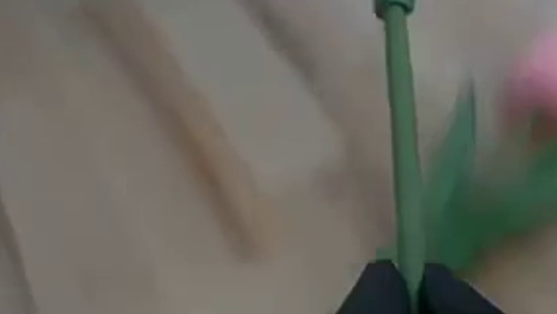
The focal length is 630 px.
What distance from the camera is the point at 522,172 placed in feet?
0.790

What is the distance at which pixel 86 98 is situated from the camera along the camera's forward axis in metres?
0.299

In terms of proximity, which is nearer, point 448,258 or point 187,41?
point 448,258

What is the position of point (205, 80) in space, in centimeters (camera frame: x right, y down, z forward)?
(-3.2, -3.5, 29.7)

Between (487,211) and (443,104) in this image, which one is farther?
(443,104)

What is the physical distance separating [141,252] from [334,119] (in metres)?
0.096

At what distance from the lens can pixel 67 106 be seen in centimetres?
29.6

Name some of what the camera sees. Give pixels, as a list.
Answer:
- thin green stem [400,137]

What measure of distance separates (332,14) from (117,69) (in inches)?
4.22

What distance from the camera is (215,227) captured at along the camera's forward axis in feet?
0.801

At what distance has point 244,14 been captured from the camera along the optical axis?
32.6cm

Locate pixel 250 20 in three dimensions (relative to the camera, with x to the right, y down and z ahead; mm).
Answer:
(-13, -68, 322)

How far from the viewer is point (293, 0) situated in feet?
1.081

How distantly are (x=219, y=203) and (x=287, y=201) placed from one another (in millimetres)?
27

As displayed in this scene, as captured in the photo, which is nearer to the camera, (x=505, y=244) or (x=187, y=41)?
(x=505, y=244)

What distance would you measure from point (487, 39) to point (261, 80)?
0.360ft

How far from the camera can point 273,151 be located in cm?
26.5

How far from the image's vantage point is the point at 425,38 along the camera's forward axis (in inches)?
11.83
